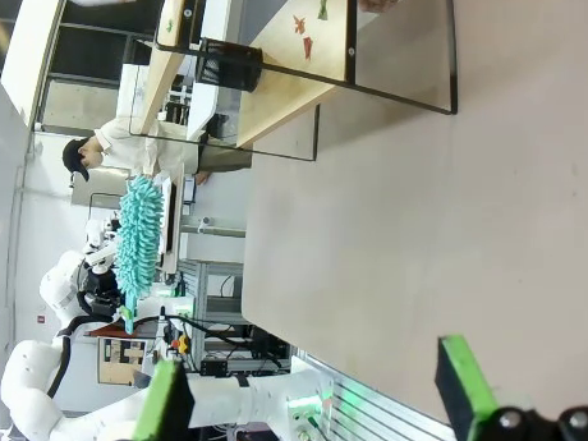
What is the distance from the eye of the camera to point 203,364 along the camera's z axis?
96.81 inches

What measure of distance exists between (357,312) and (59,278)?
2.640 feet

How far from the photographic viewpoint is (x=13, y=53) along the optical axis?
4.191 m

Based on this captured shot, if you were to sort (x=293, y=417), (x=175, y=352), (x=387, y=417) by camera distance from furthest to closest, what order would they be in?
1. (x=175, y=352)
2. (x=293, y=417)
3. (x=387, y=417)

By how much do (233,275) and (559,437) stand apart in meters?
2.839

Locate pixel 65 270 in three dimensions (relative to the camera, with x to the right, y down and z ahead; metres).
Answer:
(-0.591, 0.130, 1.087)

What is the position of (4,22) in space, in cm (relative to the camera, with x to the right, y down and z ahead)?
(-323.2, -219.6, 407.3)

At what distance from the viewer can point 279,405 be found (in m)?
1.017

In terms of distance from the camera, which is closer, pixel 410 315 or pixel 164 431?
pixel 164 431

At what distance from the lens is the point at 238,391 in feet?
3.268

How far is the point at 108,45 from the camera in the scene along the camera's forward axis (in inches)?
186.58

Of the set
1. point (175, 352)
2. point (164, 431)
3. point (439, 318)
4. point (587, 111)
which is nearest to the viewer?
point (164, 431)

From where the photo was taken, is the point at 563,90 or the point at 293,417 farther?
the point at 293,417

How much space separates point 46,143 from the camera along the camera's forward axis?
4723 mm

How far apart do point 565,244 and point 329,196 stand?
19.60 inches

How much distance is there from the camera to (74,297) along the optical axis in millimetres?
1087

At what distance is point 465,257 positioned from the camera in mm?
503

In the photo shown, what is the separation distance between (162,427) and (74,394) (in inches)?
227.01

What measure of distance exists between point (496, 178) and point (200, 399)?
782 mm

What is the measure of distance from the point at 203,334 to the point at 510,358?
219.4 cm

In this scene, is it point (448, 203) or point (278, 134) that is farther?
point (278, 134)

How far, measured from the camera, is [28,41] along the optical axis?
166.65 inches

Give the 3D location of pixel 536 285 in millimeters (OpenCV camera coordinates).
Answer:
(237, 64, 405)
